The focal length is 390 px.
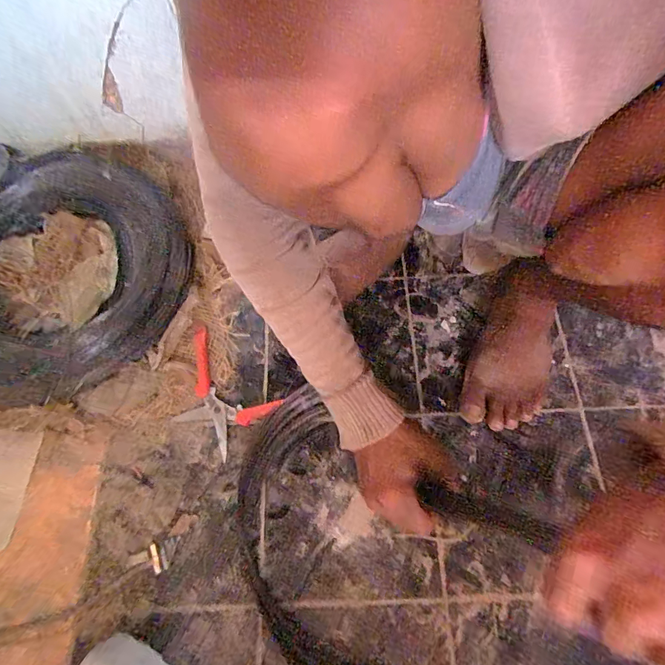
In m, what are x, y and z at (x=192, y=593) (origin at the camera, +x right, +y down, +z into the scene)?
(-0.153, 0.285, 0.420)

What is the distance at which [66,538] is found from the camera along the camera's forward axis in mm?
443

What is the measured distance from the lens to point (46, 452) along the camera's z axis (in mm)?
475

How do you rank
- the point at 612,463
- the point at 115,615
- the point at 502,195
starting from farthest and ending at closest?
1. the point at 612,463
2. the point at 115,615
3. the point at 502,195

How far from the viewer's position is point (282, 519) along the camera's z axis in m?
0.450

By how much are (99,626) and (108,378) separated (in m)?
0.270

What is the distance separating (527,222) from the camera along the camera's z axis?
32.6cm

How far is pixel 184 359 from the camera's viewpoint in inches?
20.26

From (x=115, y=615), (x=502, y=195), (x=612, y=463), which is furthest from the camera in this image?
(x=612, y=463)

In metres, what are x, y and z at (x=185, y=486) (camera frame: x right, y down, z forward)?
(-0.176, 0.184, 0.463)

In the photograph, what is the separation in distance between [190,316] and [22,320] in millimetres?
210

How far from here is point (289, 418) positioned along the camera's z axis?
48.6 cm

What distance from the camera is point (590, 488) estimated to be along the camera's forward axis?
17.89 inches

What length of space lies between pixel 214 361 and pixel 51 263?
268mm

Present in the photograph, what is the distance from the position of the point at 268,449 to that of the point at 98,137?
0.583 m

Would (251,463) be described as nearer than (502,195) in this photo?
No

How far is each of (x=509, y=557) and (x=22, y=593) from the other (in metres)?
0.538

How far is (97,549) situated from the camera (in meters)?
0.440

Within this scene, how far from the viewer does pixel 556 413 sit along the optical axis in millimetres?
493

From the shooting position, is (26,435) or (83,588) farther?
(26,435)

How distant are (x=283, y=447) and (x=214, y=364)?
142 mm

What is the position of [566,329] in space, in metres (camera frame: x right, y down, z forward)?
(0.311, -0.003, 0.528)
